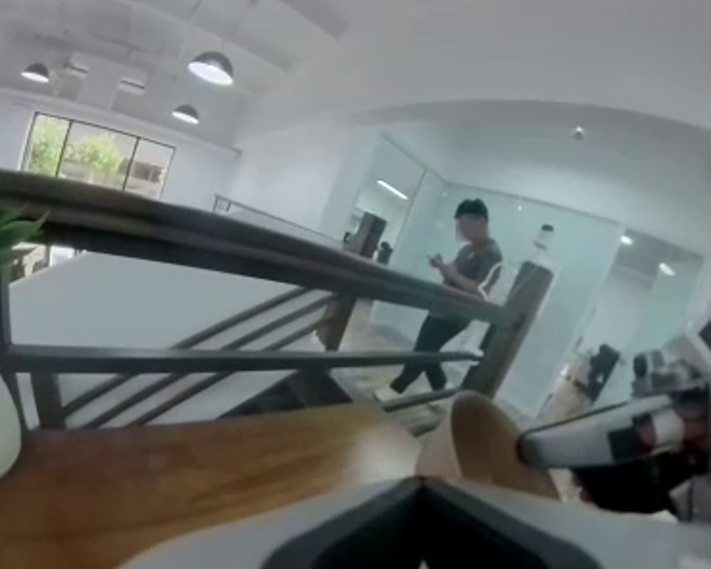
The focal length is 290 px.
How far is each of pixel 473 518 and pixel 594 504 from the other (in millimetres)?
186

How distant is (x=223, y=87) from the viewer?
5092mm

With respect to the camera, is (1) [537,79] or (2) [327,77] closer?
(1) [537,79]

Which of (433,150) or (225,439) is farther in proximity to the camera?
(433,150)

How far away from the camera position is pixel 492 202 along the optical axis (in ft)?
11.538

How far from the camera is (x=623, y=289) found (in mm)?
2696

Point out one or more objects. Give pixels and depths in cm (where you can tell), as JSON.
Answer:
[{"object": "bowl", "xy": [471, 435], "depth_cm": 16.2}, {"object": "person", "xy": [469, 260]}]

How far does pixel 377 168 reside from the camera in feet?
11.931

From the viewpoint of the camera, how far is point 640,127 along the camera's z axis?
976 millimetres

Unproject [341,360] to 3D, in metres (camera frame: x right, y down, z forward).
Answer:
(-0.038, 0.182, 0.690)

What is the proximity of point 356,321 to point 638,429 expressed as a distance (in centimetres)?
393.0

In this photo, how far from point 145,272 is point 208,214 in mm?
1610

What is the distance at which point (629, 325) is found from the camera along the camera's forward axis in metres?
2.600

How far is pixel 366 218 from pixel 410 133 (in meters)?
1.909

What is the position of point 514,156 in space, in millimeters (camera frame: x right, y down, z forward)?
(1936, -1708, 3286)

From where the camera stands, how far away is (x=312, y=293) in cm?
233.2

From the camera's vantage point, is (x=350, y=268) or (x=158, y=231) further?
(x=350, y=268)

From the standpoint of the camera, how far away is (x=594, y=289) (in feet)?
7.934
